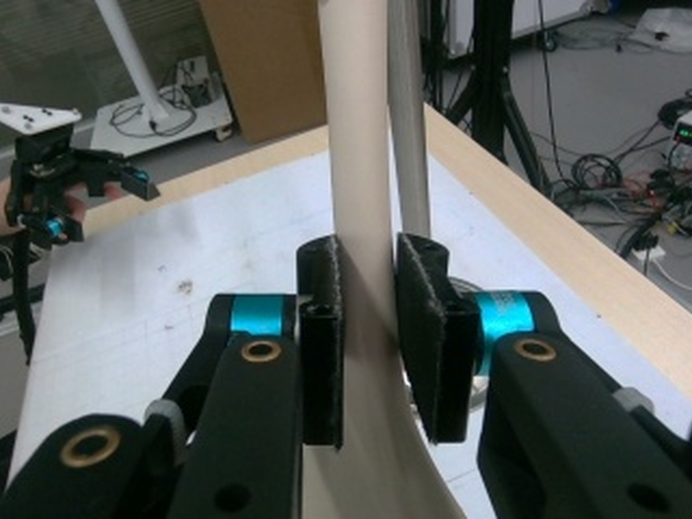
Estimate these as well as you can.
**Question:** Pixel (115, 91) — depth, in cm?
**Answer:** 259.4 cm

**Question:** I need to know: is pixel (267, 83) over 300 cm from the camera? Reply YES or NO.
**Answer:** NO

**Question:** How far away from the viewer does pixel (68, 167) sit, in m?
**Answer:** 0.489 m

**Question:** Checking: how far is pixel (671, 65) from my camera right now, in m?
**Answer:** 1.897 m

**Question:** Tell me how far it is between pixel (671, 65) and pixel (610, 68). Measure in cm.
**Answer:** 20.5 cm

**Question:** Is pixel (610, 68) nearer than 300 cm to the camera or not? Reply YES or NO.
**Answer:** YES

